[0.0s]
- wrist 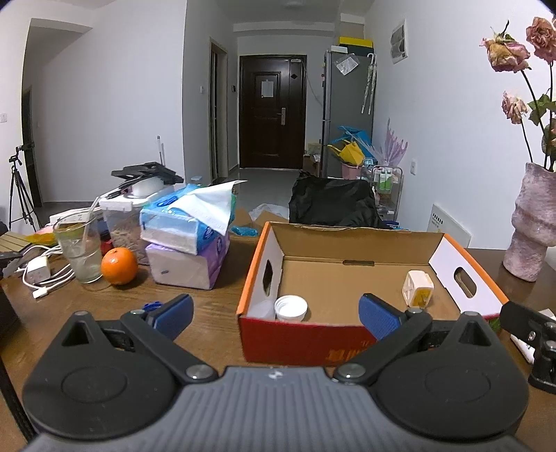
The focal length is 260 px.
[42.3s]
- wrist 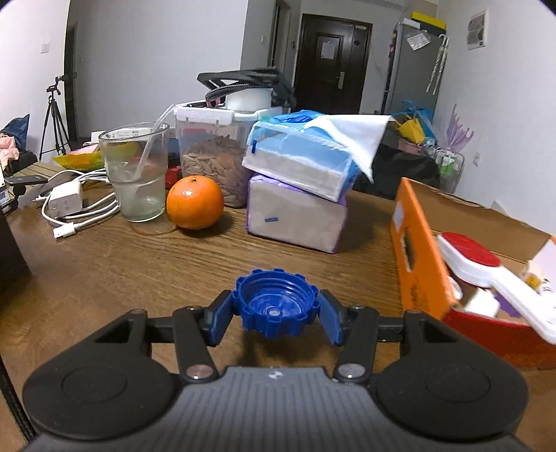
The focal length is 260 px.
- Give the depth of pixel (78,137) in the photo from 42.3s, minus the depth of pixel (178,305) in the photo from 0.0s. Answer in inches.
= 113
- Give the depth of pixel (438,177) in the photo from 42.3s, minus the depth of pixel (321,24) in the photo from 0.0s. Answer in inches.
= -82
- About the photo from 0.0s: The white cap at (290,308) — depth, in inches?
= 13
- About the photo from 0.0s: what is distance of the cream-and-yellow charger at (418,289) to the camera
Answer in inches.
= 12
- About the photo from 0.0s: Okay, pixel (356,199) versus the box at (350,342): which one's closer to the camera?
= box at (350,342)
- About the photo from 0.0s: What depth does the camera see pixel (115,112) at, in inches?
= 89
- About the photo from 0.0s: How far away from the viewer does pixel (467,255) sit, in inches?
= 13
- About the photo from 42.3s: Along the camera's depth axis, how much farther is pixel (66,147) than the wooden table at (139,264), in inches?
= 56
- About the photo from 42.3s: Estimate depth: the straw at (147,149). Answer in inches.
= 10
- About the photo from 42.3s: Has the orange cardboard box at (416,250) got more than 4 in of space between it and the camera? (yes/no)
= yes
